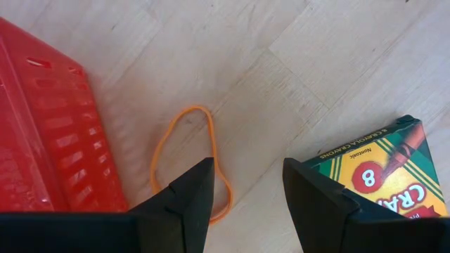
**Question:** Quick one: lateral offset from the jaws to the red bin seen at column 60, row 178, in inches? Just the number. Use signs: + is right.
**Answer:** -2.6

